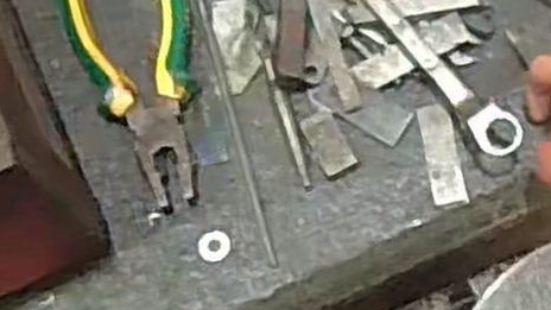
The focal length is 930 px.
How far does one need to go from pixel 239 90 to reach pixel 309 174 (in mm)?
72

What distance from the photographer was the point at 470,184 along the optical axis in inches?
21.47

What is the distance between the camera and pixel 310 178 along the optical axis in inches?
22.01

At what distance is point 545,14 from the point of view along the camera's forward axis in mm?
559

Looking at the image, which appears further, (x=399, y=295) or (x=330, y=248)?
(x=399, y=295)

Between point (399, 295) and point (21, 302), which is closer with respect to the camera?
point (21, 302)

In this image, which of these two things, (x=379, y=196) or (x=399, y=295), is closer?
(x=379, y=196)

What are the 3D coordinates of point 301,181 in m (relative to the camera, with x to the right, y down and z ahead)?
(0.015, 0.016, 0.560)

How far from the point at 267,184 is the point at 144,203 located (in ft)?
0.244

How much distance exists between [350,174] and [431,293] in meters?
0.144

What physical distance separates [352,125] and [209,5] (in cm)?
12.8

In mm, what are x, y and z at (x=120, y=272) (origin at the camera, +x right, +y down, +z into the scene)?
(-90, 69, 557)

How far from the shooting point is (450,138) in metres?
0.552

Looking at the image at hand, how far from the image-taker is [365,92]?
565 mm

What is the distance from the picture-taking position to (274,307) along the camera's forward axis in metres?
0.543

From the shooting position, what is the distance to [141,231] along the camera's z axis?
0.563 meters

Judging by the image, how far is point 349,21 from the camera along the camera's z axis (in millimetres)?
580

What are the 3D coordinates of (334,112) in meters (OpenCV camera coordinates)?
(0.036, -0.026, 0.563)

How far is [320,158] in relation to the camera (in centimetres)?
55.4

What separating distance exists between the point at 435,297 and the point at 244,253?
0.552ft

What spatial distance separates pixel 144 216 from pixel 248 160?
7.0cm
